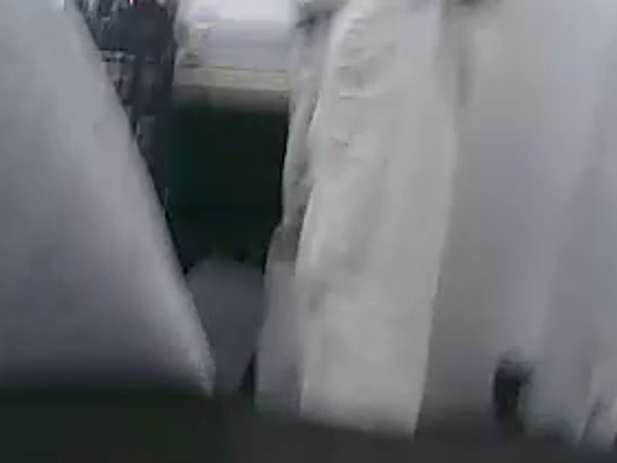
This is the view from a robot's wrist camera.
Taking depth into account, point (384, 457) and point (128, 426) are 4.6 in apart.
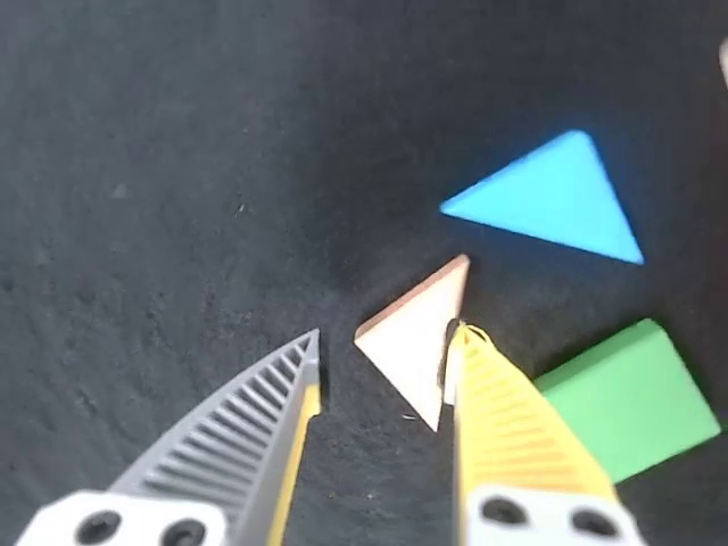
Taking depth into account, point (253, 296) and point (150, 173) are 1.5 in apart.
